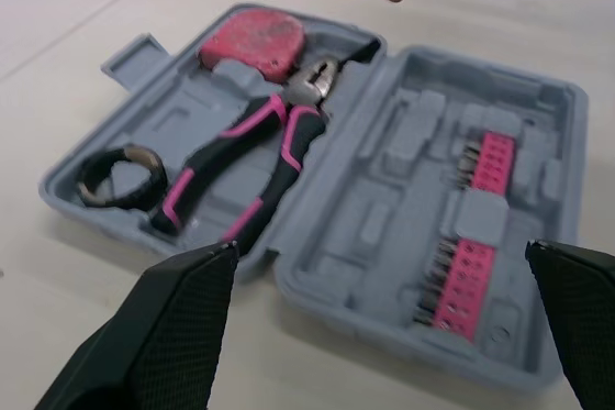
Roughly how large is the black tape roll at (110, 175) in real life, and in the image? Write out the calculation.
Real size: about 4.5 cm
Edges: (77, 174), (166, 179)
Size in the image = sqrt((166 - 77)^2 + (179 - 174)^2) = 89 px
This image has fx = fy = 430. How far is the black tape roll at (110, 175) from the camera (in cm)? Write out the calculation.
Distance = focal length * real size / size in the image = 430 * 4.5 / 89 = 21.7 cm
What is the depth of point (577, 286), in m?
0.08
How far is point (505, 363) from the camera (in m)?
0.18
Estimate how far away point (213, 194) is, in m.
0.23
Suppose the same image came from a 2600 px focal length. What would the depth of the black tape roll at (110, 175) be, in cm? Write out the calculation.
Distance = focal length * real size / size in the image = 2600 * 4.5 / 89 = 131.5 cm
